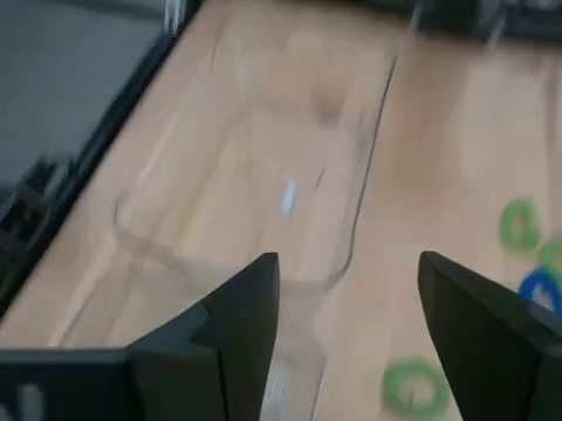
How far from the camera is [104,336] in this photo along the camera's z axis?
332 mm

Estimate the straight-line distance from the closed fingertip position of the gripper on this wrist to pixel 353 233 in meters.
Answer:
0.27

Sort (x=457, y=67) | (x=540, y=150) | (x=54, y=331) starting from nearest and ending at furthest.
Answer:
(x=54, y=331)
(x=540, y=150)
(x=457, y=67)

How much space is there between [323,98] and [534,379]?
427mm

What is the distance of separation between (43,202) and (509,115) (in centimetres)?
51.1

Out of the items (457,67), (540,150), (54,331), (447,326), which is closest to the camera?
(447,326)

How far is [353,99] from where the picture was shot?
45.1cm

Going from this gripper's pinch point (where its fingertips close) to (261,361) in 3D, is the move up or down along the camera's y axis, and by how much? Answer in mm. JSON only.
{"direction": "down", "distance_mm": 20}

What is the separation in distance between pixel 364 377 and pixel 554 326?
0.28m

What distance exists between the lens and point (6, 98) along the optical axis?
0.46 meters

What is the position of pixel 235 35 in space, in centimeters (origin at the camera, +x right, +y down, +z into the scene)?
(-5.9, -23.4, 50.9)

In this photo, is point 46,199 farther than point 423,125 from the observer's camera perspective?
No

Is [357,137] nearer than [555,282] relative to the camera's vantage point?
No

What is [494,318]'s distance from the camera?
6.7cm

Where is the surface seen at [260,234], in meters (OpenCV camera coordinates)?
(-0.019, 0.023, 0.372)

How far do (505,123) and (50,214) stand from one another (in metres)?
0.50

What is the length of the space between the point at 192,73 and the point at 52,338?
1.069 ft

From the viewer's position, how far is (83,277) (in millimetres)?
358

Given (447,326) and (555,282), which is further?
(555,282)

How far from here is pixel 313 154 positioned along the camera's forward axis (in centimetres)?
41.4

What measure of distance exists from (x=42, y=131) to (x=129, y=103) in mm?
96

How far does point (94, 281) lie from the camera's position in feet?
1.17

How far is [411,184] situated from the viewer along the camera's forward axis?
39.4 centimetres

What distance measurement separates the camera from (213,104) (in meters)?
0.45

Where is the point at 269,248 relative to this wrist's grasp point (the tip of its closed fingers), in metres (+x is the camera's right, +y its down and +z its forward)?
(-0.028, 0.018, 0.257)

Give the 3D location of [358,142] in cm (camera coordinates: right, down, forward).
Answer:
(8.8, -7.7, 42.1)

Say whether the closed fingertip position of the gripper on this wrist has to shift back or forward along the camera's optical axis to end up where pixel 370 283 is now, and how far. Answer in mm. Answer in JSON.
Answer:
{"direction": "forward", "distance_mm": 239}
